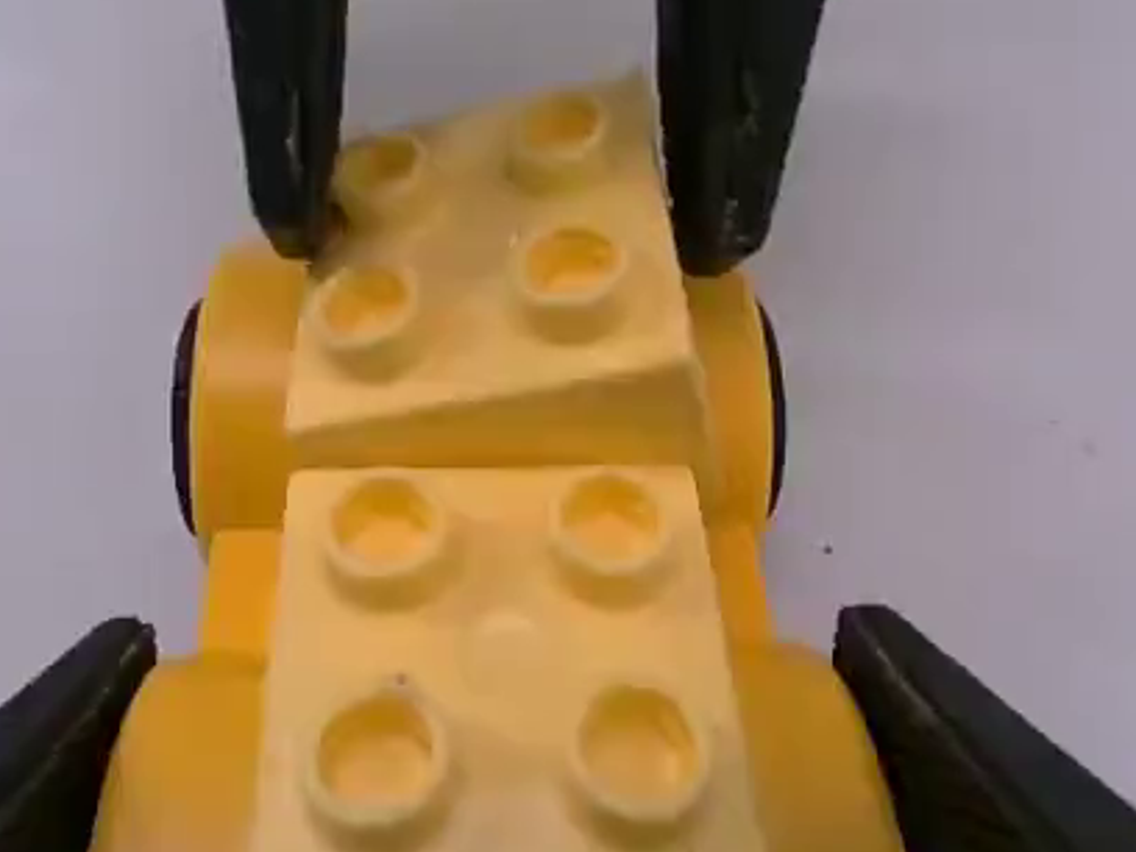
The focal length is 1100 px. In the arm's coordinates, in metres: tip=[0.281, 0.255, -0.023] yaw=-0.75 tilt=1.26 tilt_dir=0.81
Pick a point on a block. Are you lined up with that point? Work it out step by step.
Block: at (499, 677)
Where the gripper would land if lowered straight down: (509, 677)
Offset right in the image ≈ -0.002 m
Offset up in the image ≈ -0.010 m
Image right, in the arm's axes = (cos(yaw), sin(yaw)) = (cos(-0.75), sin(-0.75)) = (0.732, -0.682)
Image up, in the arm's axes = (-sin(yaw), cos(yaw)) = (0.682, 0.732)
Move = offset right · image right + offset up · image up = -0.002 · (0.732, -0.682) + (-0.010) · (0.682, 0.732) = (-0.008, -0.006) m
New position = tip + move = (0.281, 0.255) + (-0.008, -0.006) = (0.273, 0.249) m
Length of the move = √((-0.008)² + (-0.006)²) = 0.010 m
Lined up (within 0.02 m)? 0.010 < 0.02, so yes
